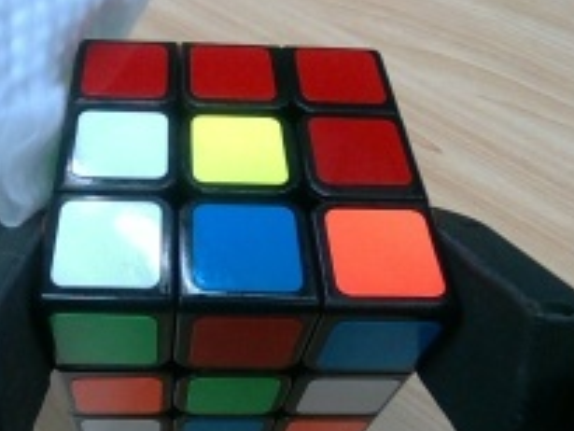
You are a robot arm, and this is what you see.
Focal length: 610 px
Work out whether the spot at pixel (483, 152) or the cube at (247, 233) is the more distant one.
[A] the spot at pixel (483, 152) [B] the cube at (247, 233)
-> [A]
What's farther from the viewpoint: the spot at pixel (4, 275) or the spot at pixel (357, 169)?
[A] the spot at pixel (357, 169) [B] the spot at pixel (4, 275)
-> [A]
For this photo, is the spot at pixel (555, 85) or the spot at pixel (121, 272) closer to the camera?
[A] the spot at pixel (555, 85) [B] the spot at pixel (121, 272)
-> [B]
What is the depth value of the spot at pixel (7, 281)?
[A] 291 mm [B] 136 mm [C] 63 mm
-> [C]
What's the depth to the spot at pixel (245, 121)?
[A] 152 mm [B] 258 mm [C] 90 mm
-> [C]
